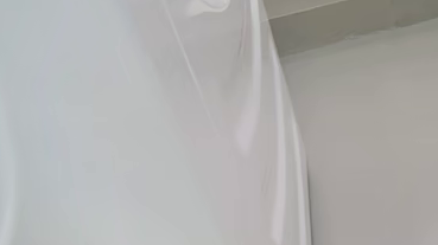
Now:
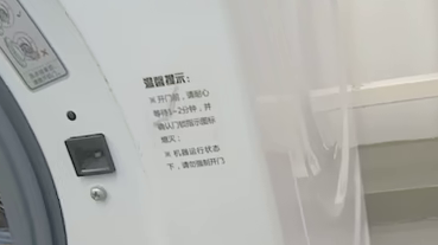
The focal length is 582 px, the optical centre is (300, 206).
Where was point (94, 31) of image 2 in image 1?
out of view
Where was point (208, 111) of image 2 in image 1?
out of view
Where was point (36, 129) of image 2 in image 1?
out of view
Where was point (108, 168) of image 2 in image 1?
out of view
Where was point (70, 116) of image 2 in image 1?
out of view
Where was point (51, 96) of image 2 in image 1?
out of view
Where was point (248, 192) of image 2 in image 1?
out of view
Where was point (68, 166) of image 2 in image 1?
out of view
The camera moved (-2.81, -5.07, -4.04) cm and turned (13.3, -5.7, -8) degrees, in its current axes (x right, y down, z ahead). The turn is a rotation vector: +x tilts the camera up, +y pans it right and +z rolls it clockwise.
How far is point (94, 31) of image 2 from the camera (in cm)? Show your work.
In image 1: out of view, so can't triangulate
Estimated depth ≈ 23.5 cm
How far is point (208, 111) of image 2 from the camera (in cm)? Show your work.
In image 1: out of view, so can't triangulate
Estimated depth ≈ 24.4 cm
